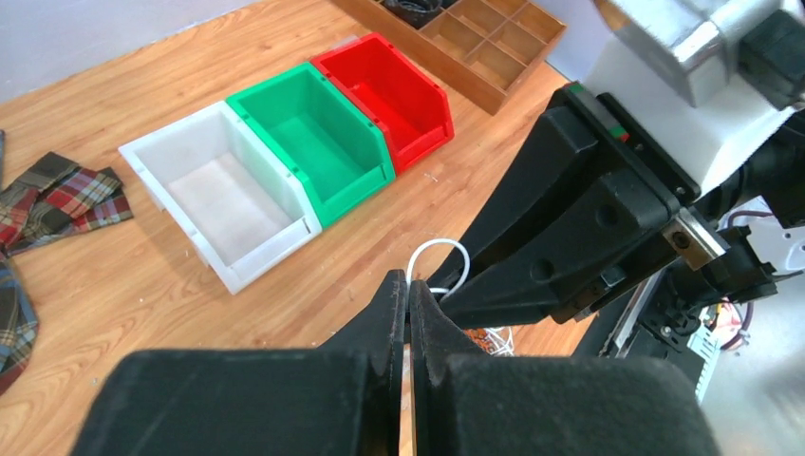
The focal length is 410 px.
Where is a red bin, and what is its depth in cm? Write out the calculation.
Pixel: (383, 85)
Edges: (352, 42), (433, 149)
Span in the image = √((433 − 352)² + (149 − 42)²) = 134 px
Physical span ≈ 18.3 cm
Depth = focal length × physical span / span in the image = 410 × 18.3 / 134 = 56.0 cm
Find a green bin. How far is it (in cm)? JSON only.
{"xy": [317, 132], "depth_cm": 56.8}
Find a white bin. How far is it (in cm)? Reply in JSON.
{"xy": [230, 194], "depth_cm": 49.7}
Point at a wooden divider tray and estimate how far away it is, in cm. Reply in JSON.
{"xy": [487, 40], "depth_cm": 67.4}
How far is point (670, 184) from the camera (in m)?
0.13
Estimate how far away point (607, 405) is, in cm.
3.2
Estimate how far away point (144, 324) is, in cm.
41.5
